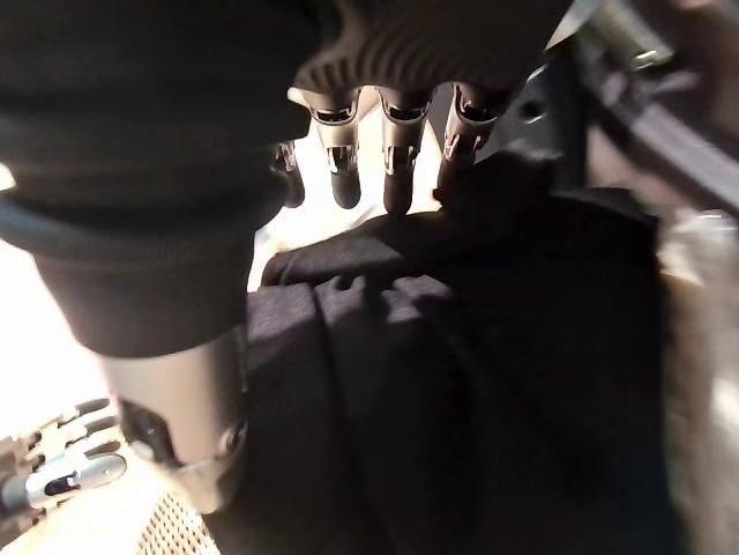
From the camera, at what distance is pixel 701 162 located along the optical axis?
0.496 feet

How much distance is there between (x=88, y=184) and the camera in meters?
0.049

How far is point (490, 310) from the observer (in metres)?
0.128

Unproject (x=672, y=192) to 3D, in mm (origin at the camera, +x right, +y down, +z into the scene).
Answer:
(143, -46, 163)

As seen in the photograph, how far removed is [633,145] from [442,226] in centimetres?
11.4

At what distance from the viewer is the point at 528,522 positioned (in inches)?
3.98

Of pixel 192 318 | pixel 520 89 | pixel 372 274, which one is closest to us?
pixel 192 318

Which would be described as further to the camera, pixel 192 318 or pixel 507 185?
pixel 507 185

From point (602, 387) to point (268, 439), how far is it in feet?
0.329

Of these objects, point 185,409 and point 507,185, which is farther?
point 507,185

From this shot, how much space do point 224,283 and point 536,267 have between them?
114 millimetres

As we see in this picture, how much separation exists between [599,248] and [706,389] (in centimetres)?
5.5

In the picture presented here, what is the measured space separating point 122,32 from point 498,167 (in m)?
0.144

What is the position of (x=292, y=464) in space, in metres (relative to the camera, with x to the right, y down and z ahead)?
(-0.017, 0.047, 0.103)

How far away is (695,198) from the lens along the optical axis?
15.3 cm

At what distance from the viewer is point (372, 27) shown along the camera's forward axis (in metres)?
0.066

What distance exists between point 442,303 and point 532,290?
32mm

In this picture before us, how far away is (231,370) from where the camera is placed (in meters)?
0.078

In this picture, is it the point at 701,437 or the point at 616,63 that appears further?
the point at 616,63

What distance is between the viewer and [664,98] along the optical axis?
0.166 meters

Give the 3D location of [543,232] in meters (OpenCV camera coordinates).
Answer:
(0.075, -0.024, 0.143)

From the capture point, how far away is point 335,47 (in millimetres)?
69

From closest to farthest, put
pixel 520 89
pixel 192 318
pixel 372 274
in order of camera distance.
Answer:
1. pixel 192 318
2. pixel 520 89
3. pixel 372 274
